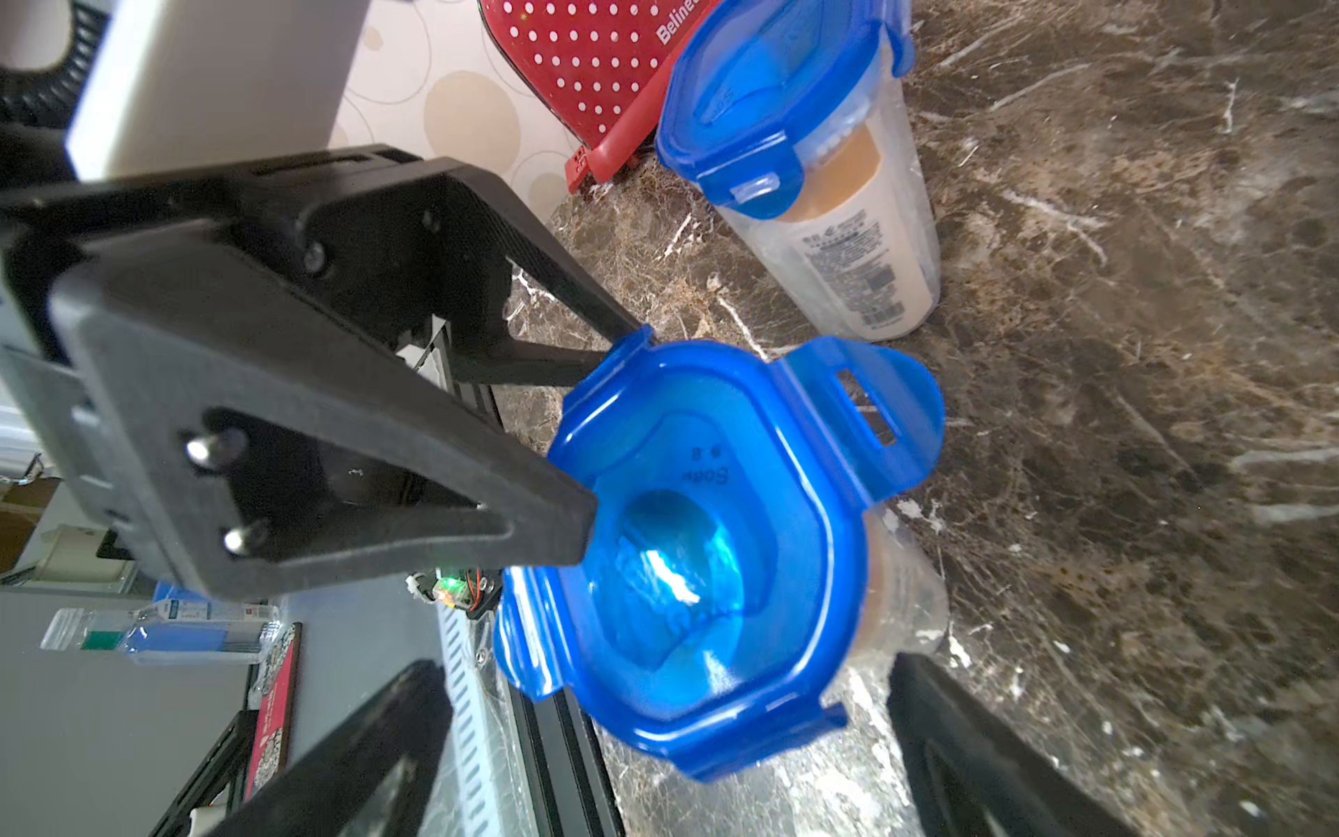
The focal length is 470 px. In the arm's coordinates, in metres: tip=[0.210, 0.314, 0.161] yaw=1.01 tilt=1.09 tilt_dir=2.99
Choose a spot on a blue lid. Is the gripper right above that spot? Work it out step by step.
Blue lid: at (694, 632)
Spot straight below the gripper: (688, 682)
Error right in the image ≈ 0.003 m
Error up in the image ≈ 0.009 m
Image right, in the arm's axes = (cos(yaw), sin(yaw)) = (cos(1.01), sin(1.01)) = (0.532, 0.847)
Image up, in the arm's axes = (-sin(yaw), cos(yaw)) = (-0.847, 0.532)
Move = error right × image right + error up × image up = 0.003 × (0.532, 0.847) + 0.009 × (-0.847, 0.532) = (-0.006, 0.007) m
New position = tip + move = (0.210, 0.314) + (-0.006, 0.007) = (0.204, 0.321) m
Length of the move = √((-0.006)² + 0.007²) = 0.009 m
Lined up (within 0.02 m)? 0.009 < 0.02, so yes
